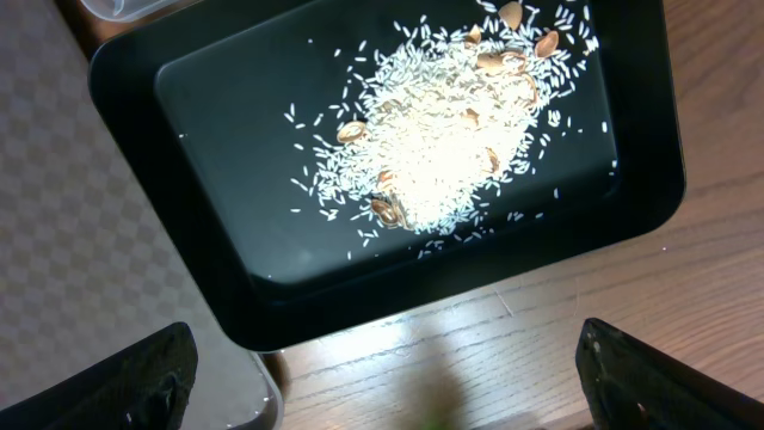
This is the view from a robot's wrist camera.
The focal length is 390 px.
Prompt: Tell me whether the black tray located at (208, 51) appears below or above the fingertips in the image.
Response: The black tray located at (208, 51) appears above the fingertips in the image.

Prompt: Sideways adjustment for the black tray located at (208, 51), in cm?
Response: Best guess: 9.8cm to the left.

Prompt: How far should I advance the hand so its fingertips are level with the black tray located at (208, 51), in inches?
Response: I'd say 6.5in.

